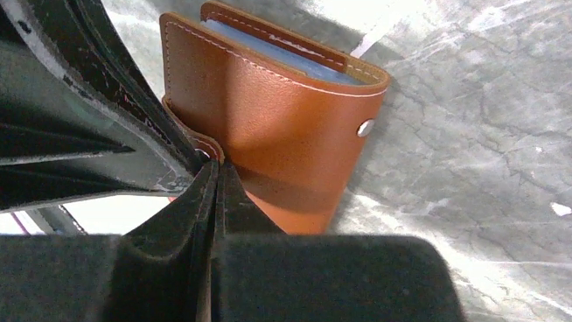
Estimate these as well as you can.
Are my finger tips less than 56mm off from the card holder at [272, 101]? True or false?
True
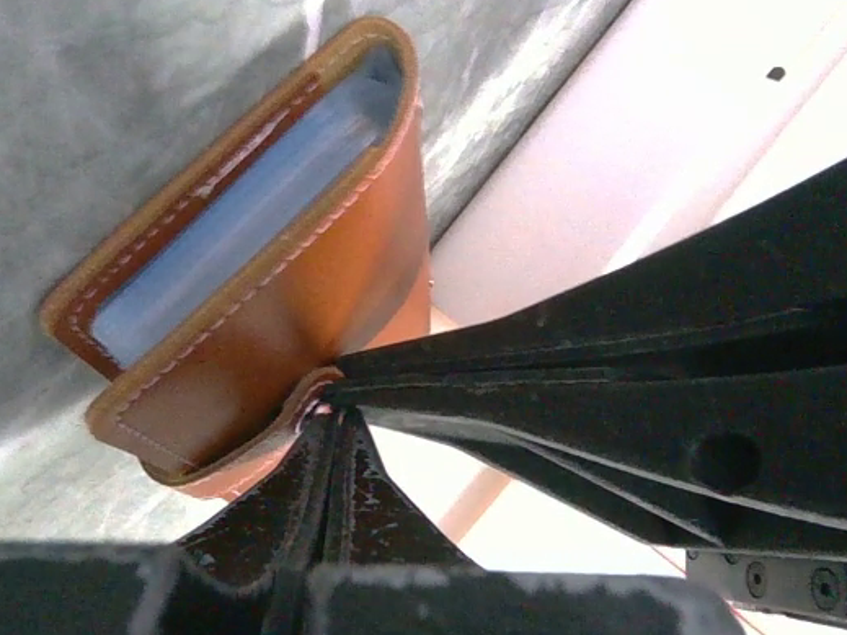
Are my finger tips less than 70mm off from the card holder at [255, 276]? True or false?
True
